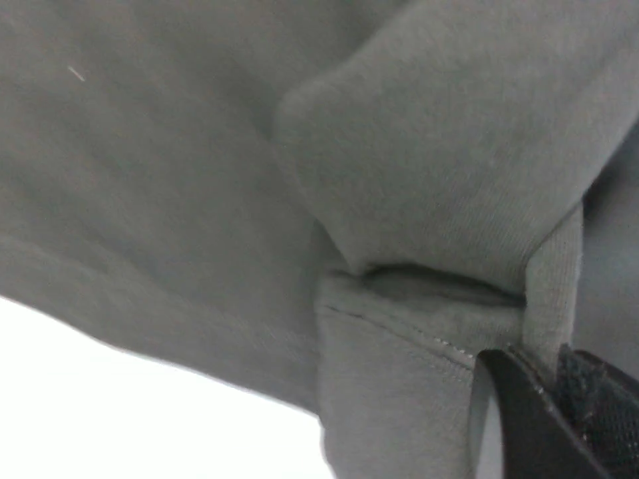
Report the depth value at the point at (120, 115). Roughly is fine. Roughly 9 inches from the viewpoint.
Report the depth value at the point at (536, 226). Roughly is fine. Roughly 6 inches from the viewpoint.
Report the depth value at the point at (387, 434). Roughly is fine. Roughly 7 inches from the viewpoint.
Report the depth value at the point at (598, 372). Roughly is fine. Roughly 4 inches from the viewpoint.
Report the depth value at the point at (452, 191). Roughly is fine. Roughly 7 inches from the viewpoint.
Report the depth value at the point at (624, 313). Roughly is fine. Roughly 8 inches from the viewpoint.
